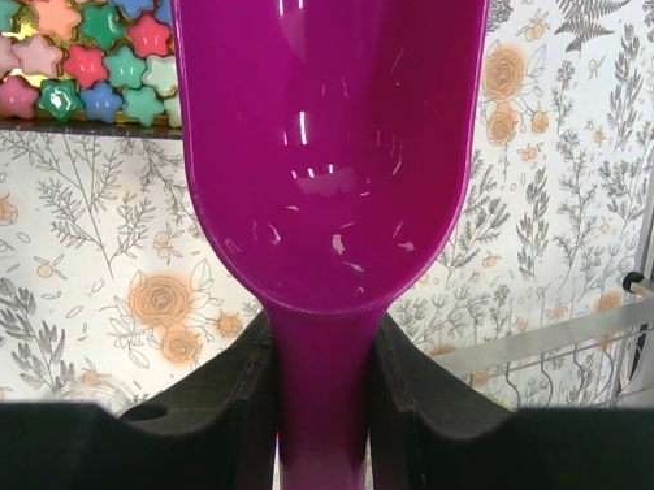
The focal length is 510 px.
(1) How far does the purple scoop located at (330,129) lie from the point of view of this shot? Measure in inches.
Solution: 4.1 inches
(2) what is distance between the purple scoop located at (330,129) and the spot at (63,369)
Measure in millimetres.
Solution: 338 millimetres
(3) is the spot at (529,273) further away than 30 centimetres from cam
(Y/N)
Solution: Y
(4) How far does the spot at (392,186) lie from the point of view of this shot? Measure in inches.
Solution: 4.2 inches
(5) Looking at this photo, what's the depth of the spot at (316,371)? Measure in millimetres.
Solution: 111 millimetres
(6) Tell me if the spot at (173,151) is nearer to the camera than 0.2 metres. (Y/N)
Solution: N
